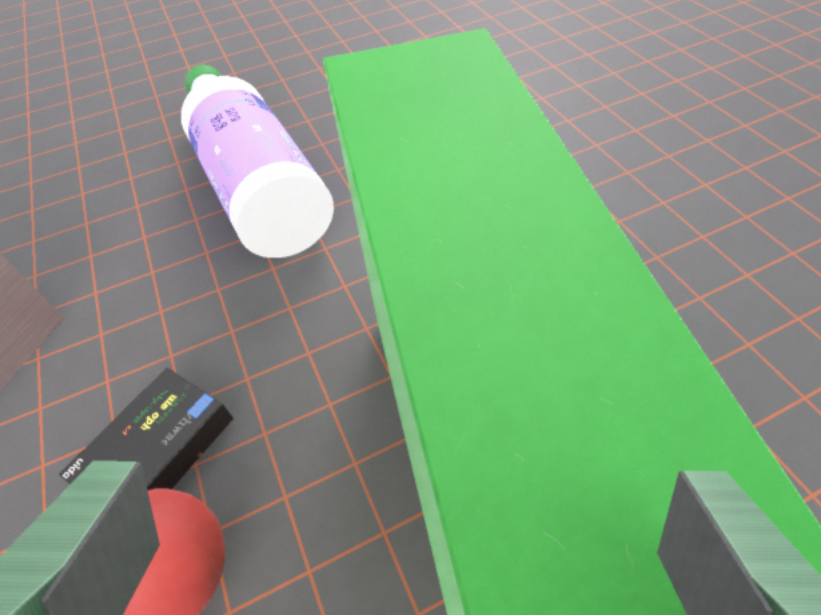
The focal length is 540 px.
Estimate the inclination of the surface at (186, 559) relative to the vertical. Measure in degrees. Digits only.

38

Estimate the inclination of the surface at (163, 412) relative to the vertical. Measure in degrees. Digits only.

90

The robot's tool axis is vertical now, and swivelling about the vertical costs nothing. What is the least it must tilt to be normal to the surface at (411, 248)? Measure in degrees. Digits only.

0

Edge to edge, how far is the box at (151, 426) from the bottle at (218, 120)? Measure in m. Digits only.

0.087

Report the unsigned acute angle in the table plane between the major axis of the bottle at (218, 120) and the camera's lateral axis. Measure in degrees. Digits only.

61

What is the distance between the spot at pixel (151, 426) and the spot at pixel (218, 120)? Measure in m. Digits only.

0.200

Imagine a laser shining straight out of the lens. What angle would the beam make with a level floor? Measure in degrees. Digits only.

53

